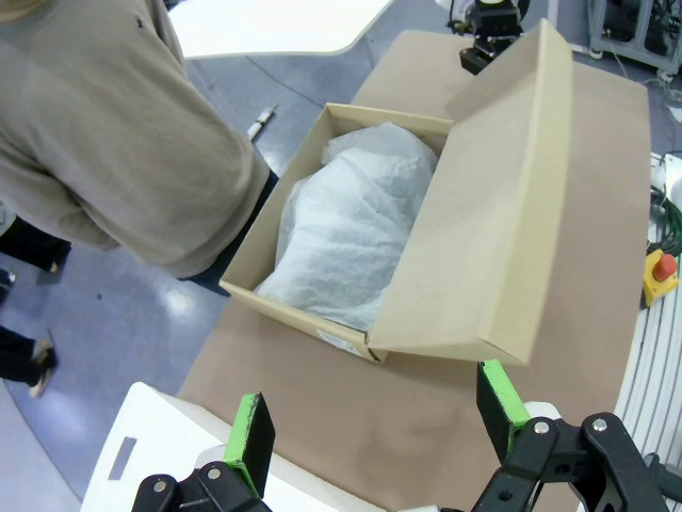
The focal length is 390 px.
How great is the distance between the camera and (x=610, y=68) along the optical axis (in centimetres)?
166.1

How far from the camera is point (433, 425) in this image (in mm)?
459

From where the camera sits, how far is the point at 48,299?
2.162 m

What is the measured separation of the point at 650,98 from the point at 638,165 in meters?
1.701

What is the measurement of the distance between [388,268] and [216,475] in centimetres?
41.0

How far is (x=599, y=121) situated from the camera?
58.2 centimetres

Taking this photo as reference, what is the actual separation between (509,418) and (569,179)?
586mm

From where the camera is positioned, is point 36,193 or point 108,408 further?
point 108,408

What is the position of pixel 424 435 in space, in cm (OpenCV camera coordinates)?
(10.7, 22.3, 45.6)

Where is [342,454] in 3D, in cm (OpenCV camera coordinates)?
(0.2, 25.5, 47.0)

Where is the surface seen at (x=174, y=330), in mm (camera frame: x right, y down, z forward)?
(-819, 333, 1759)

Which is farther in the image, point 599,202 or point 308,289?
point 599,202

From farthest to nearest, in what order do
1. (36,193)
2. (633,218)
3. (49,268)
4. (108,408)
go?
(49,268)
(108,408)
(633,218)
(36,193)

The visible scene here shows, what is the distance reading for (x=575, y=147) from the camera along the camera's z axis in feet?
1.877

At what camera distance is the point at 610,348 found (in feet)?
1.417

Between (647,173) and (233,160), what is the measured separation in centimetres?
78.8

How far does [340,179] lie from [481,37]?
284 millimetres

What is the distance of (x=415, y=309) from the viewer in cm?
35.6

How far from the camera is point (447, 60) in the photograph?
73.9 centimetres

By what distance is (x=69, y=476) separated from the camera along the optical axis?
1589 mm

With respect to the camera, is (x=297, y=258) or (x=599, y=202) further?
(x=599, y=202)

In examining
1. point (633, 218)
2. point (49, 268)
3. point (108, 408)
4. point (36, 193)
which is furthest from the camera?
point (49, 268)

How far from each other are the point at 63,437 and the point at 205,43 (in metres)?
2.220
